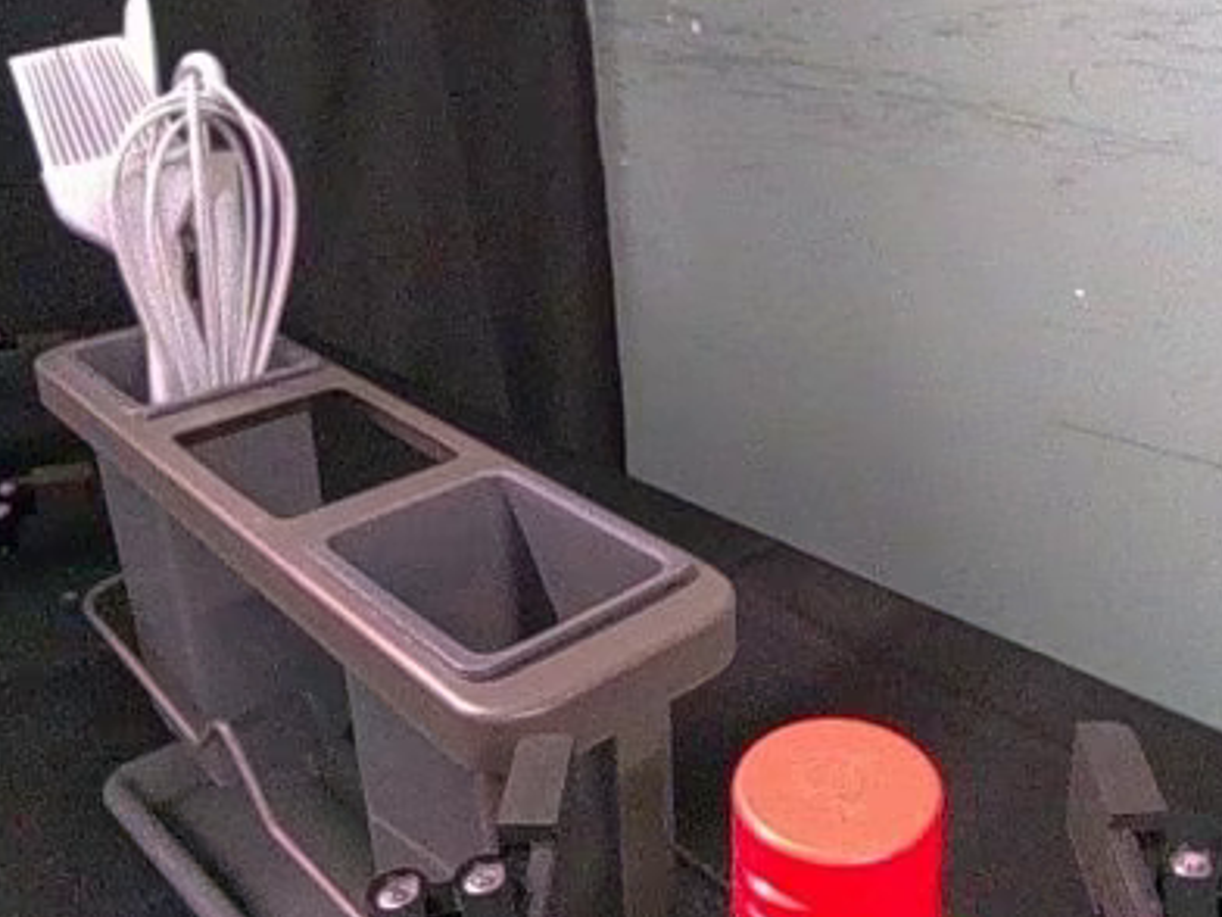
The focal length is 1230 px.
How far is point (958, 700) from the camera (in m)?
0.454
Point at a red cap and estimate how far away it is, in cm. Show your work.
Pixel: (840, 853)
Edges: (731, 856), (946, 856)
Size in the image = 946 − 731 = 215 px
Actual size ≈ 2.9 cm
Distance from the camera = focal length × actual size ÷ size in the image = 1230 × 2.9 ÷ 215 = 16.6 cm
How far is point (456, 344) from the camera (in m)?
1.030
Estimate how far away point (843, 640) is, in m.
0.486
